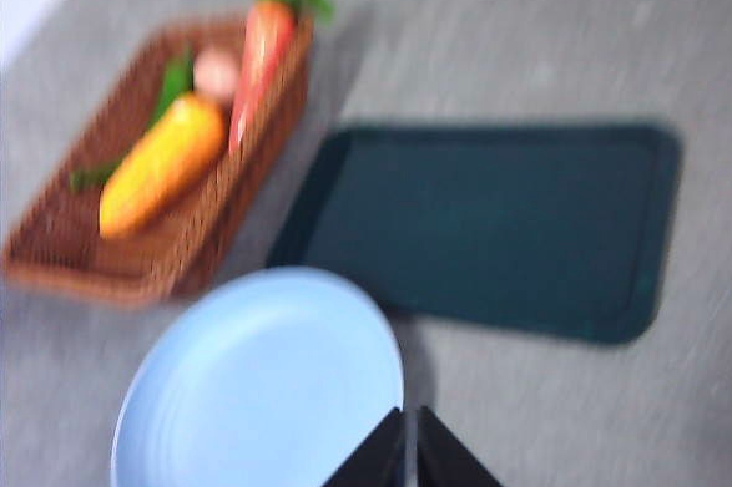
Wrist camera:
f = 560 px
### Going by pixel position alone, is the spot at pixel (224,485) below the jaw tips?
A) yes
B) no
A)

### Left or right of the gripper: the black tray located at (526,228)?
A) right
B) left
A)

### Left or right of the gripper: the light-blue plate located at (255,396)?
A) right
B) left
B)

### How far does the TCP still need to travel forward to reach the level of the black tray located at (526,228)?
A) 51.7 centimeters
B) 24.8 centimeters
B)

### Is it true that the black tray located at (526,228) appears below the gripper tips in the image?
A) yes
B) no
B)

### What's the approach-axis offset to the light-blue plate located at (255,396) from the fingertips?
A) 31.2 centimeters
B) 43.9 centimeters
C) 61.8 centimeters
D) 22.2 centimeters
D)

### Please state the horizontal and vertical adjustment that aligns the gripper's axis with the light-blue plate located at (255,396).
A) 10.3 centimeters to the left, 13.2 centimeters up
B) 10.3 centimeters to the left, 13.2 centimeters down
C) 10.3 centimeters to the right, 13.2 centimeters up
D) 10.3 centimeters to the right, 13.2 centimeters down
B)

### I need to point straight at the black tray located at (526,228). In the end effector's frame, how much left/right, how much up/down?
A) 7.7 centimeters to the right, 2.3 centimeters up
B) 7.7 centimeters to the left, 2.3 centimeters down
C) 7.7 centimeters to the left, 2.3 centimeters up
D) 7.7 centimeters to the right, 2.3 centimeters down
D)

